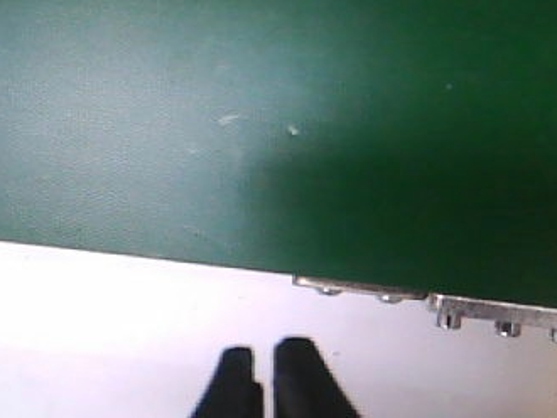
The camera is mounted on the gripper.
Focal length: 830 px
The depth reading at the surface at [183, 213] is 206mm.
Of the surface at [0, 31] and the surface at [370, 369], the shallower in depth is the surface at [0, 31].
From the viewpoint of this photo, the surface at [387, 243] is 204mm away.
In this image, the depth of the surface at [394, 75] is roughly 201mm.
